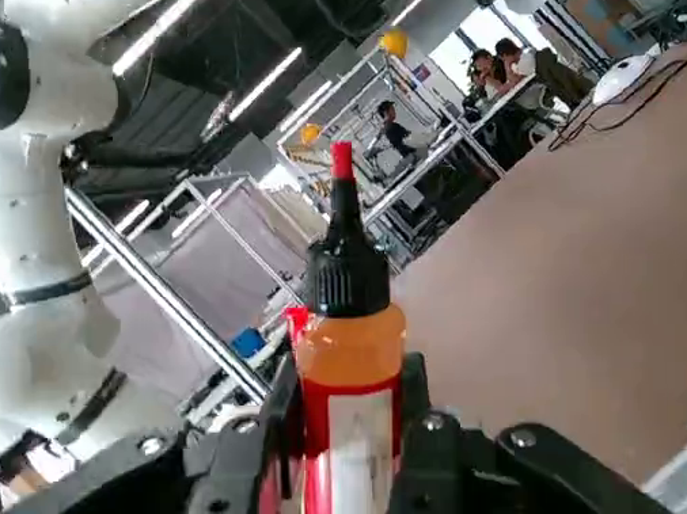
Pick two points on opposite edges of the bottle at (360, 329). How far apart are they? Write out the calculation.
Physical size ≈ 2.4 cm
Edge pixels: (303, 327), (404, 331)
Apparent size = √((404 - 303)² + (331 - 327)²) = 101 px
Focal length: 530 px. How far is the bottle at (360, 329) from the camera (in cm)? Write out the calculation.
Depth = focal length × physical size / apparent size = 530 × 2.4 / 101 = 12.6 cm
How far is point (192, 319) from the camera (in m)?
1.304
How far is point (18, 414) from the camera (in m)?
0.575
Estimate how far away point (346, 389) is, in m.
0.121
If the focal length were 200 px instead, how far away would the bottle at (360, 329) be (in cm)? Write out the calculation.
Depth = focal length × physical size / apparent size = 200 × 2.4 / 101 = 4.8 cm
